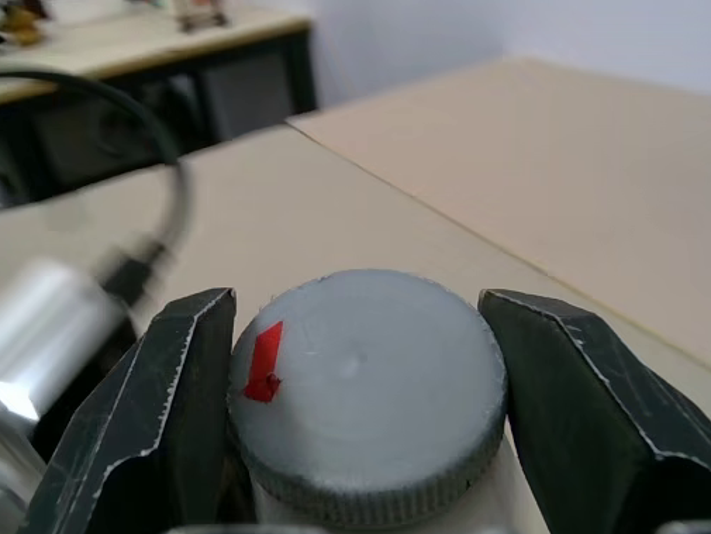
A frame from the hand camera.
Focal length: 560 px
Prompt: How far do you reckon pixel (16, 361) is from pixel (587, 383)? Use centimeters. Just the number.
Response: 11.3

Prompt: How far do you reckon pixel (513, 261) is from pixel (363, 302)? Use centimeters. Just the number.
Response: 33.3

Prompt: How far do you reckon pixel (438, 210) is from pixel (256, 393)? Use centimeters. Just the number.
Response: 41.4

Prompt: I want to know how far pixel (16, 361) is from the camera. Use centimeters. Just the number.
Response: 11.6

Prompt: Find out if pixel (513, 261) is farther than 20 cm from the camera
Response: yes

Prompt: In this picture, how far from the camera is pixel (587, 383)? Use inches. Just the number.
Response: 2.8

